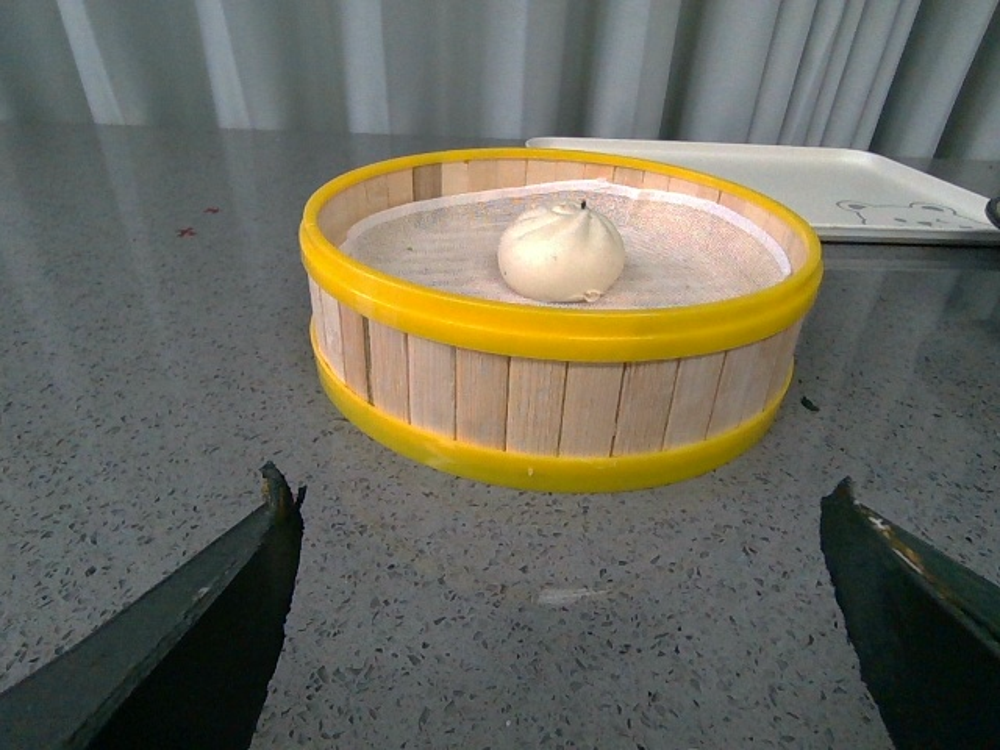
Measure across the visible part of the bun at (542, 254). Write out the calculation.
True size: about 5.9 cm
Endpoints: (497, 258), (624, 247)
Apparent size = sqrt((624 - 497)^2 + (258 - 247)^2) = 127 px
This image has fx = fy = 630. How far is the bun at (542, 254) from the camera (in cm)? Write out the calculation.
Depth = focal length * true size / apparent size = 630 * 5.9 / 127 = 29.3 cm
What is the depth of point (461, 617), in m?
0.168
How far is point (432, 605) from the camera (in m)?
0.171
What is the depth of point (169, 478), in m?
0.210
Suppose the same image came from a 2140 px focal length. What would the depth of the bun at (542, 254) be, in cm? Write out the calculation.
Depth = focal length * true size / apparent size = 2140 * 5.9 / 127 = 99.4 cm
